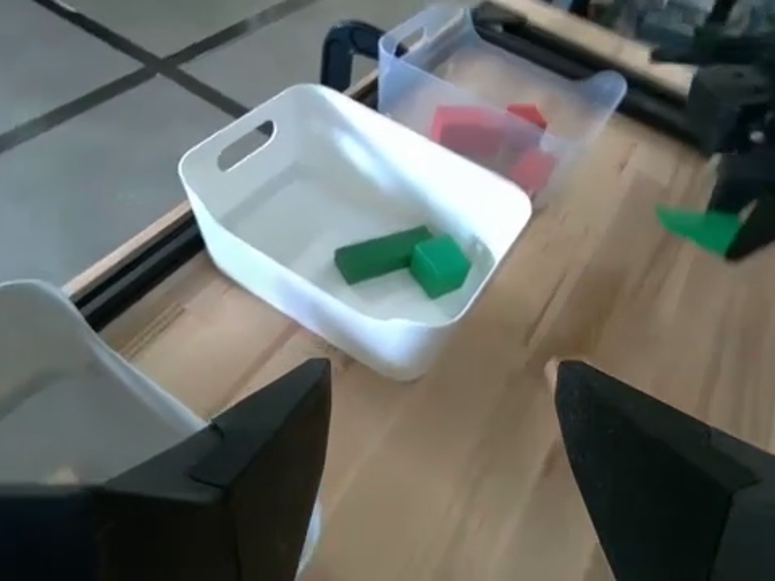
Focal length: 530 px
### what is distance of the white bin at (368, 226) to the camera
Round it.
41 centimeters or so.

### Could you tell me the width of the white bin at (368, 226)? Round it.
Looks like 21 centimeters.

